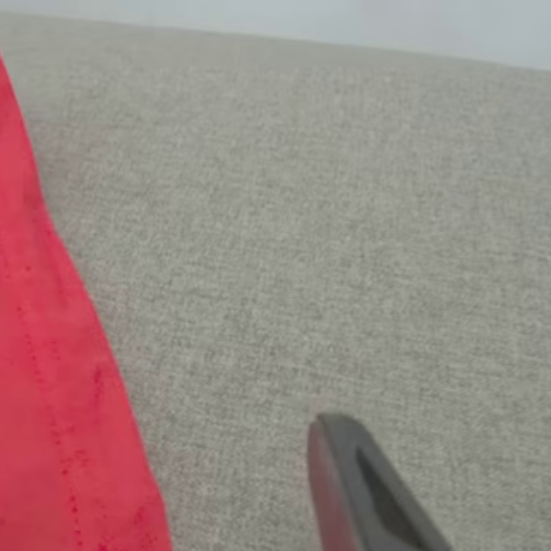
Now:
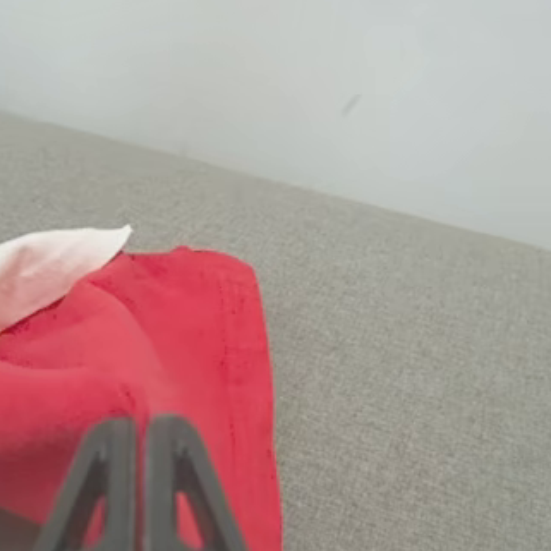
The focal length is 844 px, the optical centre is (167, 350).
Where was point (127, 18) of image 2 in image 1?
out of view
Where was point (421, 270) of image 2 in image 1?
[264, 86]
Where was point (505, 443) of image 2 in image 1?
[398, 288]
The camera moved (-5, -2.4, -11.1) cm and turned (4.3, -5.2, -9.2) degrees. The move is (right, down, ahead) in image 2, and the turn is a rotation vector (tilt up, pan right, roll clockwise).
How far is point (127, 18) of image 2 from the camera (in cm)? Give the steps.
Match in image 1: out of view, so can't triangulate
Depth: about 62.5 cm
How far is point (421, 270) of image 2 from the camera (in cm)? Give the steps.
Match in image 1: (264, 86)
Lens distortion: small
Without the rotation = (264, 86) rotated by (-4.3, 5.2, 9.2) degrees = (376, 175)
Disparity in y = 175 - 270 = -95 px
Pixels from centre = 175 - 350 = -175 px
Depth = (focal length * move down - pixels from centre * move ahead) / disparity = (844 * (-2.4) - (-175) * (-11.1)) / (-95) = (-2025.6 - 1942.5) / (-95) = -3968.1 / (-95) = 41.8 cm
